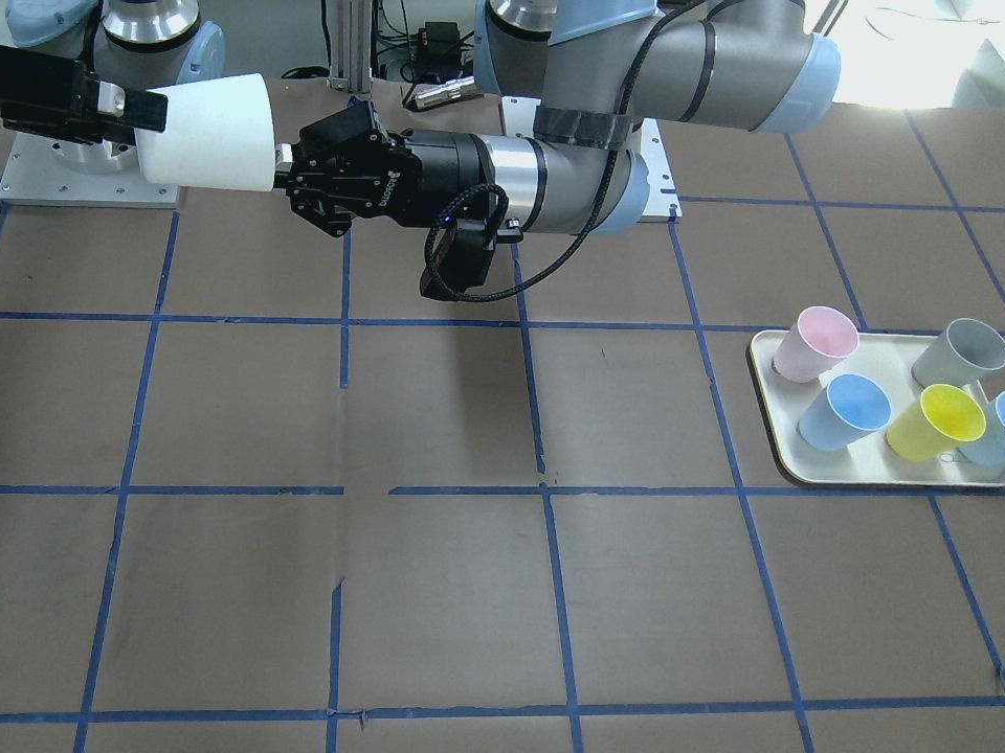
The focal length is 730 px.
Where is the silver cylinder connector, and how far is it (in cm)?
(455, 89), 118.5 cm
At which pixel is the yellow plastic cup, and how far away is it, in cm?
(941, 417), 88.4 cm
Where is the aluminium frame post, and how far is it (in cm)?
(351, 21), 109.2 cm
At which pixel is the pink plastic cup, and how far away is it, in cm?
(820, 337), 93.8 cm
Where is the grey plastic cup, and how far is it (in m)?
(966, 351), 0.925 m
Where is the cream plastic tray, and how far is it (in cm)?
(870, 420), 86.9 cm
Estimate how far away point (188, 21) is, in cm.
87.1
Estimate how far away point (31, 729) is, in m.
0.713
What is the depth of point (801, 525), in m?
0.859
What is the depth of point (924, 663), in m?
0.782
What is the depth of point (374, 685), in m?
0.745
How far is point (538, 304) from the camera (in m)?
0.997
